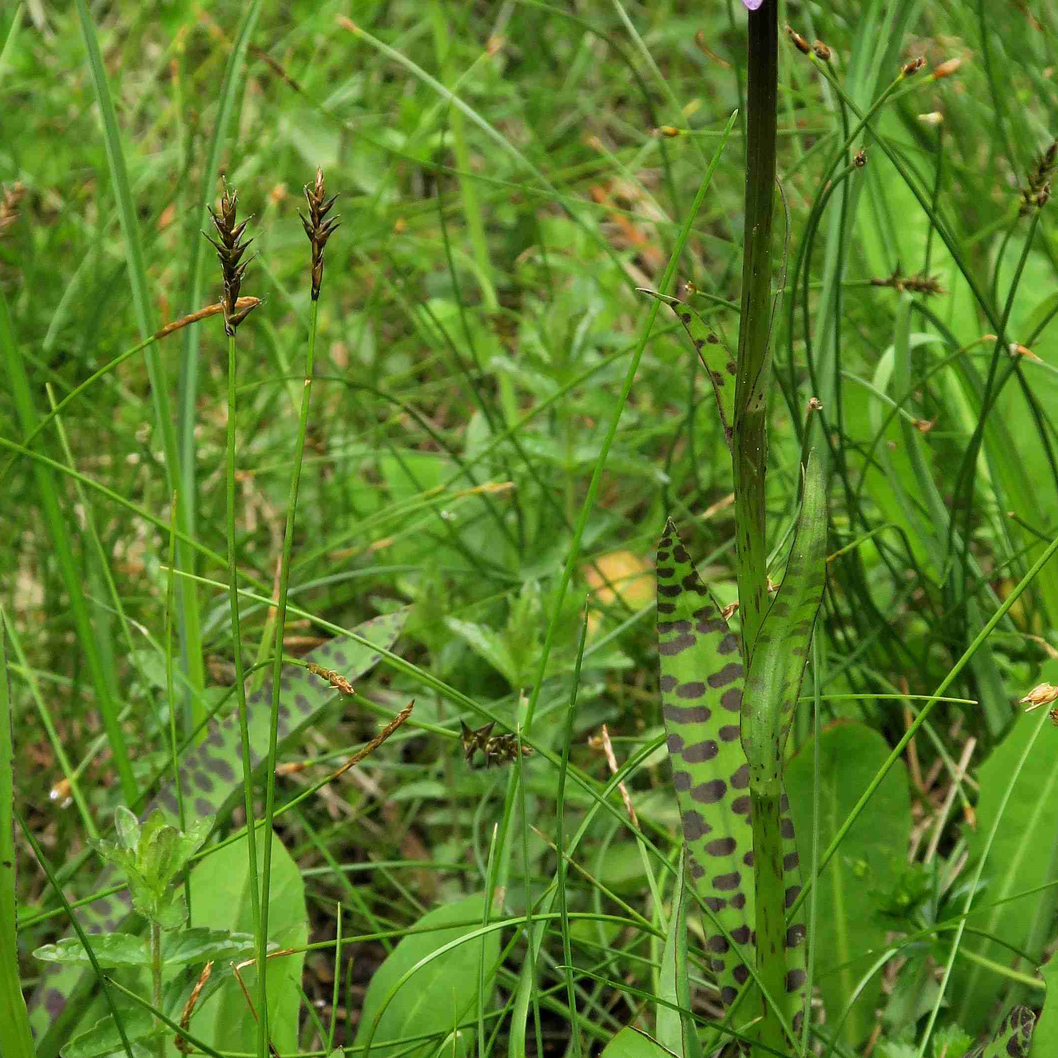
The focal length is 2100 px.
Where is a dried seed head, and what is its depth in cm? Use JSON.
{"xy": [229, 252], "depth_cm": 29.8}
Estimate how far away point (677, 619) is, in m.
0.35
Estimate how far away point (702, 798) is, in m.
0.36
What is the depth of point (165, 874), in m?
0.34
